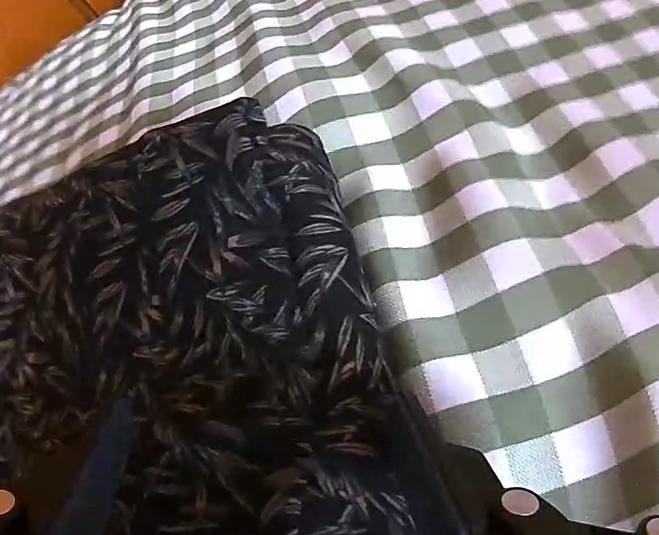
Which one is closer to the lens, the spot at [177, 141] or the spot at [451, 407], in this image?
Answer: the spot at [451, 407]
Now determine: the spot at [570, 495] or the spot at [332, 117], which is farther from the camera?
Answer: the spot at [332, 117]
the depth at the spot at [343, 312]? Report lengths in inches.
Answer: 5.7 inches
Can you tell if the spot at [582, 227] is more than 3 inches away from the camera?
Answer: yes
